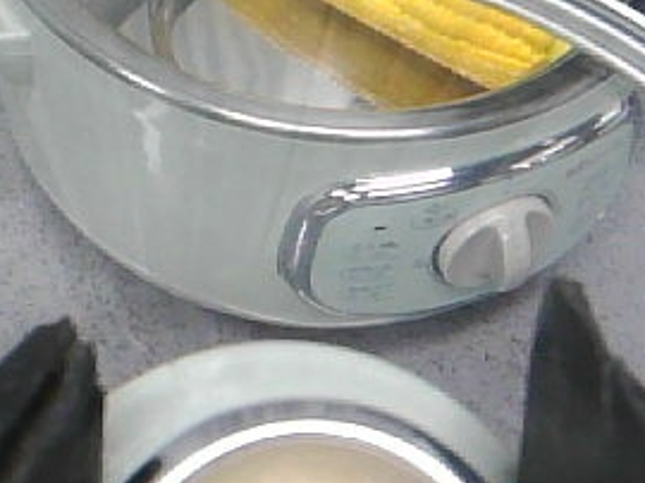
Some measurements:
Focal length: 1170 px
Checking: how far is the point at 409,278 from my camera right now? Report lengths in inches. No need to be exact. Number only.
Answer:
14
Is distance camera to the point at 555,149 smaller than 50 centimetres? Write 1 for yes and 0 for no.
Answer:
1
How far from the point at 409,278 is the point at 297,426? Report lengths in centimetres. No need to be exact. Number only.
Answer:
26
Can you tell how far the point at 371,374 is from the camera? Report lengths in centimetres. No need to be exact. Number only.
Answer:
12
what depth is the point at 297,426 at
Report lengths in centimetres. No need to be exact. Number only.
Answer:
11
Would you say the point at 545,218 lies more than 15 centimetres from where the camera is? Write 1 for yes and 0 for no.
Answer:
1
